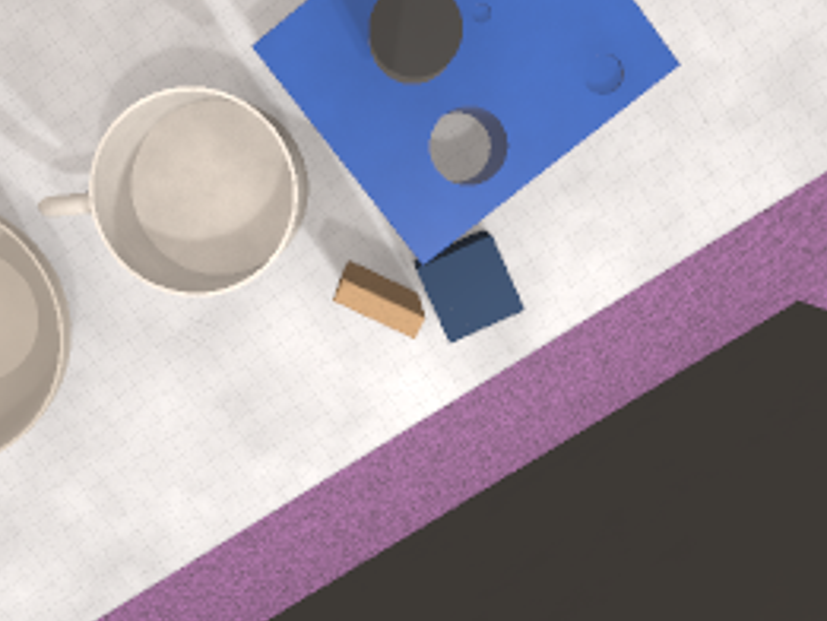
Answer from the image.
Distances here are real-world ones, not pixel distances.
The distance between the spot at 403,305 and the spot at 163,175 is 0.161 metres.
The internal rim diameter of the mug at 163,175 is 0.095 metres.
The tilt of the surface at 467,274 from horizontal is 0°.
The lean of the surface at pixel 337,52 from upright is 90°.
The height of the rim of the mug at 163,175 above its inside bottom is 0.073 metres.
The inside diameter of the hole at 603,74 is 0.019 metres.
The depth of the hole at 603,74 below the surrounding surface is 0.004 metres.
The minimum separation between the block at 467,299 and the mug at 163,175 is 0.065 metres.
